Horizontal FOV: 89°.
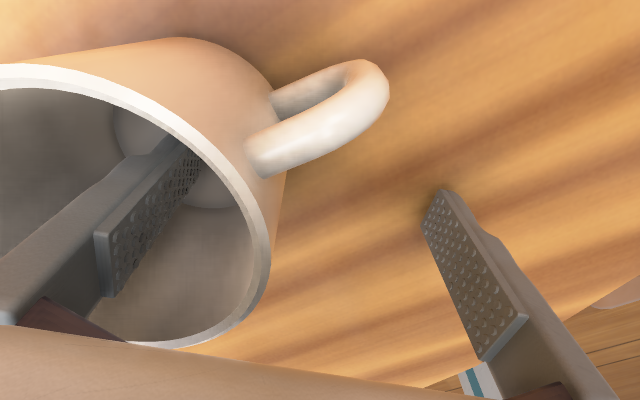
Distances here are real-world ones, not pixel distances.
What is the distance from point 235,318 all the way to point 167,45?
0.08m

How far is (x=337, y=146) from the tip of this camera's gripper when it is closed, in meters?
0.07

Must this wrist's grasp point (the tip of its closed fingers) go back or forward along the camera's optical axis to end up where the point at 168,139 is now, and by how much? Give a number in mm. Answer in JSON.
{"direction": "back", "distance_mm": 27}

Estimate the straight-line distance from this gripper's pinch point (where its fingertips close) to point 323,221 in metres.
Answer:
0.03

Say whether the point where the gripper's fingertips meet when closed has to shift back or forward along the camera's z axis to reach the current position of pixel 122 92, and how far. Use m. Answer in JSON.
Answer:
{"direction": "back", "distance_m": 0.088}

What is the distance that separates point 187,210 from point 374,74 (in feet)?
0.35

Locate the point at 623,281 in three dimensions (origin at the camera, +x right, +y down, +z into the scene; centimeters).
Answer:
(16.8, 4.5, 18.1)

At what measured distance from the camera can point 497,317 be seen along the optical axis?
3.72 inches

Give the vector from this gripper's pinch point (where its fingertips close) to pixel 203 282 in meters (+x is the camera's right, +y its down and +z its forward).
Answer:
(-0.040, 0.036, -0.033)

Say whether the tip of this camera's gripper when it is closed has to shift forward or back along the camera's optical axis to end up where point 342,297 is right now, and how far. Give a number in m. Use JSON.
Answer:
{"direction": "forward", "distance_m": 0.046}

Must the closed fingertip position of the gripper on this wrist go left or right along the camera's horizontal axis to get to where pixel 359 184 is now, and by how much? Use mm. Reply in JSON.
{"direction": "right", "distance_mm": 18}

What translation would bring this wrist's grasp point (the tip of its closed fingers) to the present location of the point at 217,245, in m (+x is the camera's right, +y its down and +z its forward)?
(-0.040, 0.026, -0.017)

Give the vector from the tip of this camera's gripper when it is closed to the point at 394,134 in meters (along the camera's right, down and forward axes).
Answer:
(0.032, -0.020, -0.006)

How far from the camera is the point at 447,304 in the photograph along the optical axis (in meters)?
0.19

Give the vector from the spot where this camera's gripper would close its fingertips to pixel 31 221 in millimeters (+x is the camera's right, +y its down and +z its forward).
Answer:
(-86, 14, -48)

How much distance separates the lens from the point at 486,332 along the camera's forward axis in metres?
0.10

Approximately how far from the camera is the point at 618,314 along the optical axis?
4.581 ft

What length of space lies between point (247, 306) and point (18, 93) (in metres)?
0.07

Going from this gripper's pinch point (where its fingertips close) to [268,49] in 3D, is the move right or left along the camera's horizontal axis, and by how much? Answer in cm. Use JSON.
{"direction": "left", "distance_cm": 1.9}

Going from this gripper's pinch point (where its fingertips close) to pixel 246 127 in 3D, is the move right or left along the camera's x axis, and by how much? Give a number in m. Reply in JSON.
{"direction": "left", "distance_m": 0.019}
